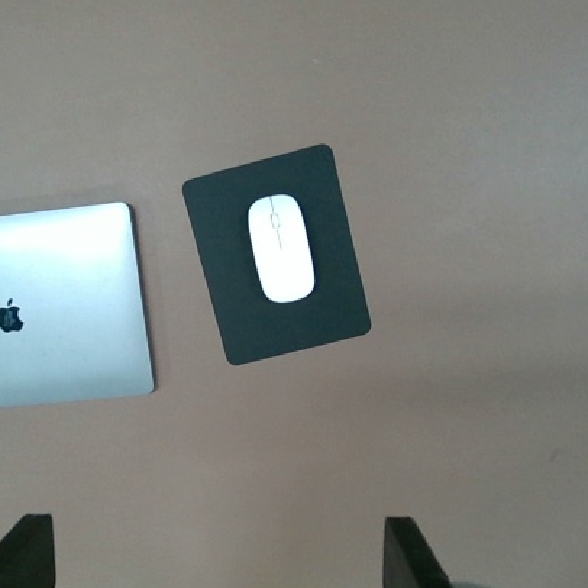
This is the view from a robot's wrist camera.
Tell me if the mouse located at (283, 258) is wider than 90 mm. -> Nope
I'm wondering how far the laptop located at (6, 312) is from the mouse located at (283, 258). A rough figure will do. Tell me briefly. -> About 311 mm.
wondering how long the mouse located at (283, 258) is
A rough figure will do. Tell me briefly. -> Maybe 113 mm.
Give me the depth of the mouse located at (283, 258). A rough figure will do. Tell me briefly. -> 583 mm.
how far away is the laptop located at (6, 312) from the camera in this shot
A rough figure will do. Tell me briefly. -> The camera is 619 mm from the laptop located at (6, 312).
